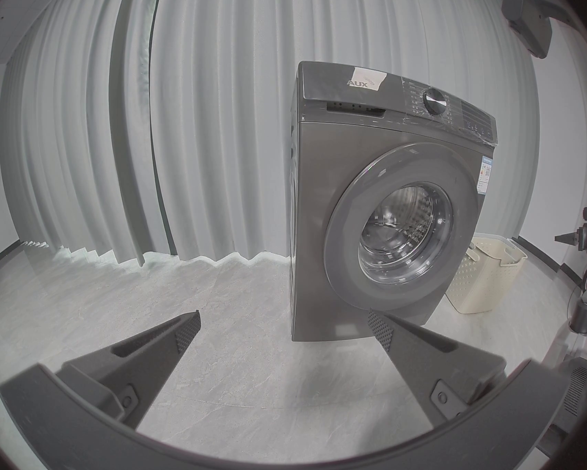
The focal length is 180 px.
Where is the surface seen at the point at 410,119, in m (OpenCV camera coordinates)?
(0.247, -0.231, 0.288)

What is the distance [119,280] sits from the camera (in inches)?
31.53

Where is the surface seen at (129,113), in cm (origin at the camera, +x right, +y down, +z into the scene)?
(-83.8, -61.7, 56.7)

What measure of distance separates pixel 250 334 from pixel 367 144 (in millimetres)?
748

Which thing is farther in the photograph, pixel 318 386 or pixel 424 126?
pixel 318 386

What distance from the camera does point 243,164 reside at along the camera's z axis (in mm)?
822

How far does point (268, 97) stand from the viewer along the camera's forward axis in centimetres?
68.3

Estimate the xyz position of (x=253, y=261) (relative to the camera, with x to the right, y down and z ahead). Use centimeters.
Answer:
(-24.9, 17.0, 110.1)

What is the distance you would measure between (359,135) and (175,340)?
15.33 inches

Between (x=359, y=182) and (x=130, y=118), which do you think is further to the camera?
(x=130, y=118)

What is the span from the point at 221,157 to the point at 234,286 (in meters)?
0.69

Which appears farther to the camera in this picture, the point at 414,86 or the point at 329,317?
the point at 329,317

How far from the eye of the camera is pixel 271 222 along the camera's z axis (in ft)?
3.28

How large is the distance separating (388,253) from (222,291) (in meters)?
0.78

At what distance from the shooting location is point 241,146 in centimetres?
77.6

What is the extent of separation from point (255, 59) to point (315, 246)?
893mm

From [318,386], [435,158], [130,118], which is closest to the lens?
[435,158]

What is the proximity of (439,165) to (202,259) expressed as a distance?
4.102 feet

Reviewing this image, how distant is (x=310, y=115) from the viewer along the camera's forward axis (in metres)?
0.29

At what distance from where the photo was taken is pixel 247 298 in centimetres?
83.1

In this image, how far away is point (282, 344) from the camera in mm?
632

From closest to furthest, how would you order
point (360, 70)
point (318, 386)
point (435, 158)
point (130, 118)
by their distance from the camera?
point (360, 70) < point (435, 158) < point (318, 386) < point (130, 118)

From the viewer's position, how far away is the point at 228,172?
842 millimetres
